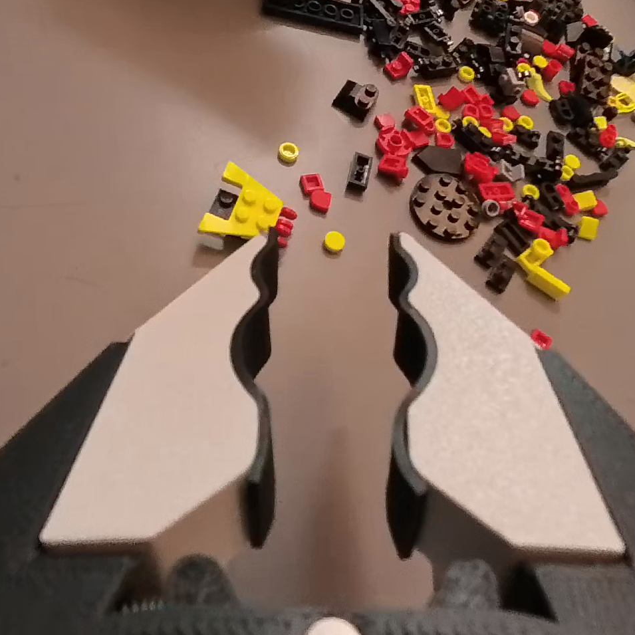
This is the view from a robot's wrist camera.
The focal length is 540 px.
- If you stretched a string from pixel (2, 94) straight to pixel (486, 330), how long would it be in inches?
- roughly 7.7 inches
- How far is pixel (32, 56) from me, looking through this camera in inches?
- roughly 8.0 inches
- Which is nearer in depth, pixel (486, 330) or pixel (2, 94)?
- pixel (486, 330)
